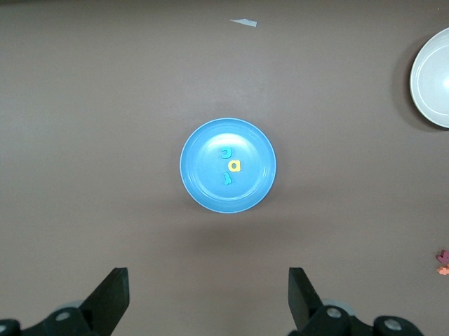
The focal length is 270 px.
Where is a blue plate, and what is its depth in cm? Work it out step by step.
Position in the image: (228, 159)
Endpoints: (194, 132), (261, 199)
Apparent size = √((261 - 194)² + (199 - 132)²) = 95 px
True size ≈ 19.7 cm
Distance from the camera = focal length × true size / apparent size = 270 × 19.7 / 95 = 56.0 cm
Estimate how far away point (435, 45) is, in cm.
53.0
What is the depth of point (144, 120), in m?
0.579
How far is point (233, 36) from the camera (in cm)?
55.4
